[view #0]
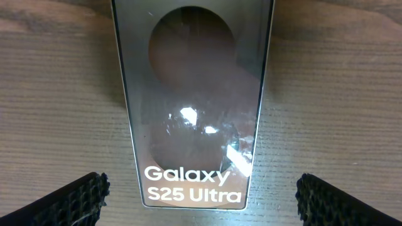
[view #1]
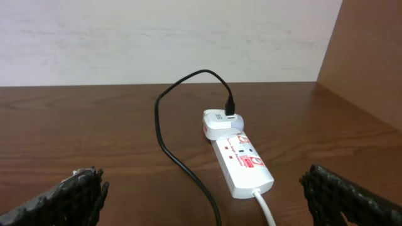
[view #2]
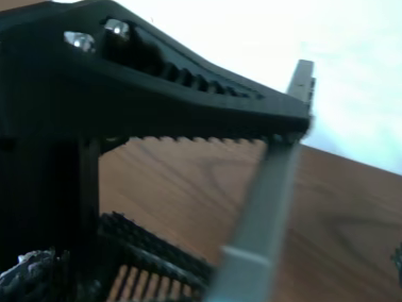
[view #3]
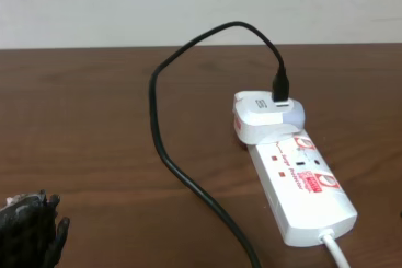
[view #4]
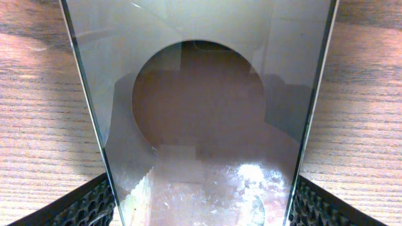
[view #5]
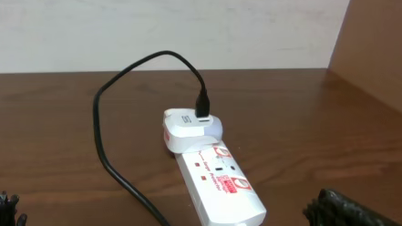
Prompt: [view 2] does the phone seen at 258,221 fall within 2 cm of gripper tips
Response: No.

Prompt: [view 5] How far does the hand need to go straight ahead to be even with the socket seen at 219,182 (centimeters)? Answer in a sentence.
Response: The approach-axis offset between the TCP and the socket seen at 219,182 is 18.5 cm.

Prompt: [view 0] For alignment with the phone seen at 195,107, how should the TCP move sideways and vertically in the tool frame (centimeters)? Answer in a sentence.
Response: To line the gripper up with the phone seen at 195,107, it should move 0.3 cm to the left and 2.4 cm up.

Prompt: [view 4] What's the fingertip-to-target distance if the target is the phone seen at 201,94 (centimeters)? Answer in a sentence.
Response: The distance separating the phone seen at 201,94 from the fingertips is 4.7 cm.

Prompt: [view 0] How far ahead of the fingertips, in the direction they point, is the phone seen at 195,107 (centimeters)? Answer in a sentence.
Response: For the fingertips to be even with the phone seen at 195,107, the arm must advance 3.6 cm.

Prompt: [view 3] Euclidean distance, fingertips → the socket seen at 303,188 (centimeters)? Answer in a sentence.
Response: The straight-line distance between the gripper tips and the socket seen at 303,188 is 22.6 cm.

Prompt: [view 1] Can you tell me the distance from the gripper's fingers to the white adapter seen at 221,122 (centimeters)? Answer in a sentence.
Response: From the fingertips, the distance to the white adapter seen at 221,122 comes to 26.3 cm.

